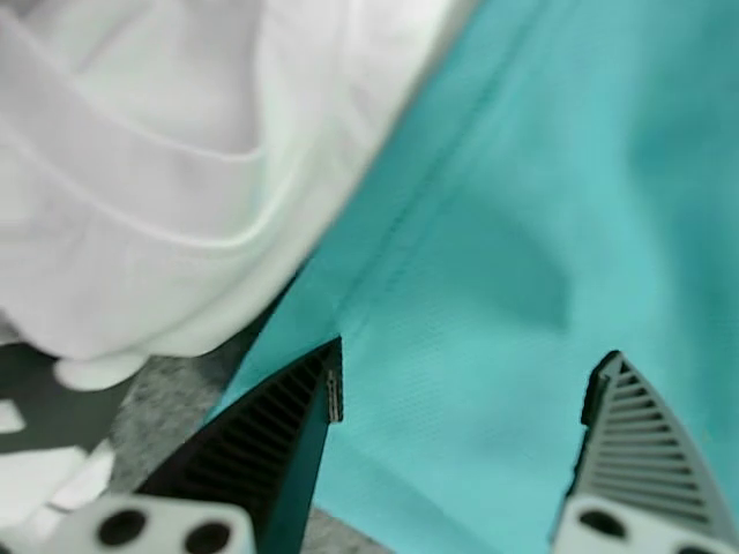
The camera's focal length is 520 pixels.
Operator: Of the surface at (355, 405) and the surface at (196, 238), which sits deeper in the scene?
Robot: surface at (355, 405)
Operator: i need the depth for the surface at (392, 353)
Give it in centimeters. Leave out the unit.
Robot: 13.1
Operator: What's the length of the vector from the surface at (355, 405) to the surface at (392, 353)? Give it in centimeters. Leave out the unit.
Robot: 1.6
